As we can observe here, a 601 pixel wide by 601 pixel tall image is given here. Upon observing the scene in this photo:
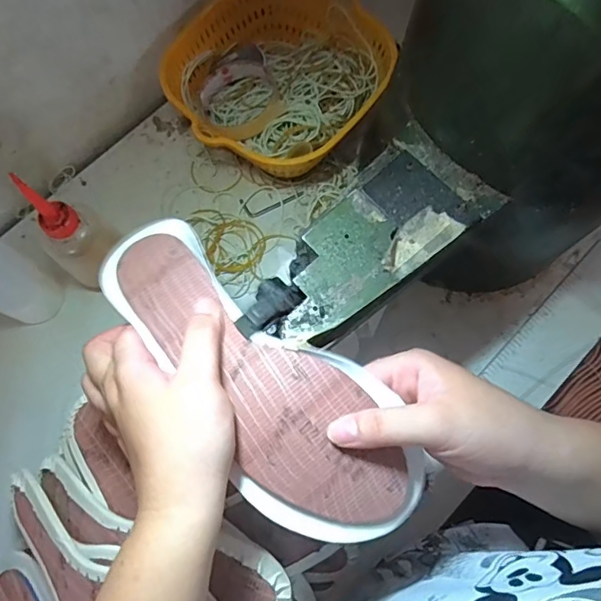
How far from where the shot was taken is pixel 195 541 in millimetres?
243

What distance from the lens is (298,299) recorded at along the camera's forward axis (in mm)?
318

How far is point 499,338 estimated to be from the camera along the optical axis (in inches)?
19.27

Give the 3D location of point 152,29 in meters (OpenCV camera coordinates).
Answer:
(-0.149, -0.274, 0.490)

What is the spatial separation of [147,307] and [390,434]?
0.560 feet

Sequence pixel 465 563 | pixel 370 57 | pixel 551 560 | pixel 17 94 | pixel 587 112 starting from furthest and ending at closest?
pixel 370 57, pixel 17 94, pixel 465 563, pixel 551 560, pixel 587 112

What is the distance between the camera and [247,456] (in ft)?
0.924

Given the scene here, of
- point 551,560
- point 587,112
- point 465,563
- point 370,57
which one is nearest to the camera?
point 587,112

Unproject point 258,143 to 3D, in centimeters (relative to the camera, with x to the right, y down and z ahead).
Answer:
(-4.1, -15.5, 48.0)

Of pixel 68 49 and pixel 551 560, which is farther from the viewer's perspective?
pixel 68 49

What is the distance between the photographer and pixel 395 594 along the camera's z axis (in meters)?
0.346

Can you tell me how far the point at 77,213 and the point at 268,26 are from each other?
0.313 meters

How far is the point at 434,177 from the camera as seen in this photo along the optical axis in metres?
0.334

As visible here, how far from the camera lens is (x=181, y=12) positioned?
0.502 meters

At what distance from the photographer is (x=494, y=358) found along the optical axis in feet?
1.591

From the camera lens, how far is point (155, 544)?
238 millimetres

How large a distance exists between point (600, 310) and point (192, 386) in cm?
43.4

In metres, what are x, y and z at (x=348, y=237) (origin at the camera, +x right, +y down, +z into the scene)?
(0.032, -0.042, 0.324)

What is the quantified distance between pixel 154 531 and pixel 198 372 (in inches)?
3.21

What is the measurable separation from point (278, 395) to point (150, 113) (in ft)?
1.346

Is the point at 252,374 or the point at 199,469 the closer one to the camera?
the point at 199,469

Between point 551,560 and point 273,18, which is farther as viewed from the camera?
point 273,18

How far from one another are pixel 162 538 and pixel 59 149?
426mm
